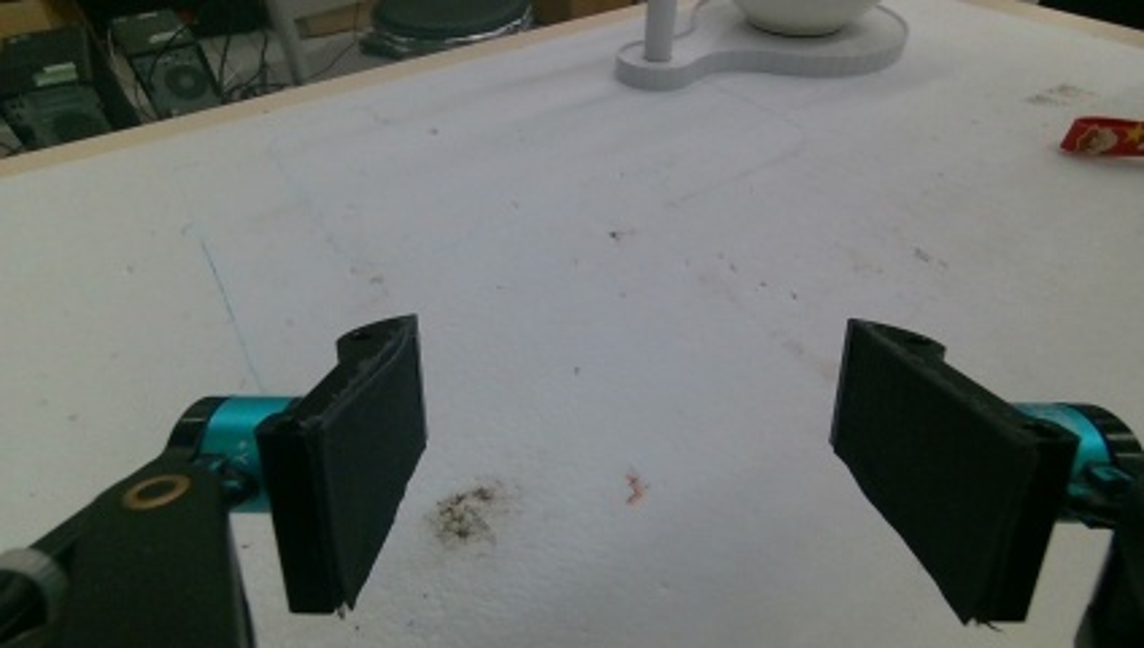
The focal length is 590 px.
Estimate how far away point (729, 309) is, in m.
0.26
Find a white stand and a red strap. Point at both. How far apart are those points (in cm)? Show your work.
White stand: pixel (729, 47), depth ≈ 43.9 cm
Red strap: pixel (1102, 136), depth ≈ 34.3 cm
Gap across the image ≈ 21.7 cm
Depth gap = 43.9 - 34.3 = 9.6 cm
Total distance = sqrt(gap across the image^2 + depth gap^2) = sqrt(21.7^2 + 9.6^2) = 23.7 cm
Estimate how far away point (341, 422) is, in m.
0.07
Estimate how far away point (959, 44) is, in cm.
48.8
